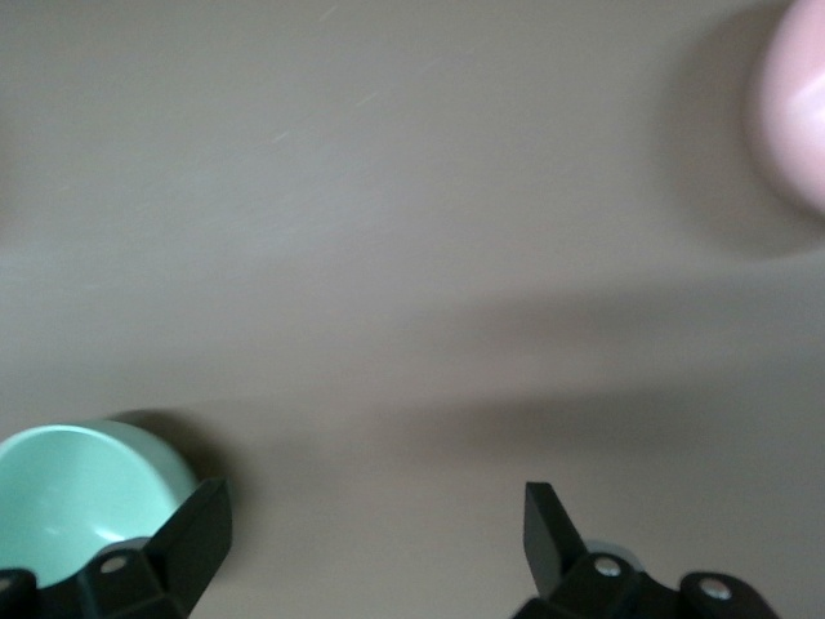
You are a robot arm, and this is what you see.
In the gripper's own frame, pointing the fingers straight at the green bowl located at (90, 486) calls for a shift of 20.1 cm left and 7.4 cm down.
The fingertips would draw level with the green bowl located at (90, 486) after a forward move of 15.5 cm.
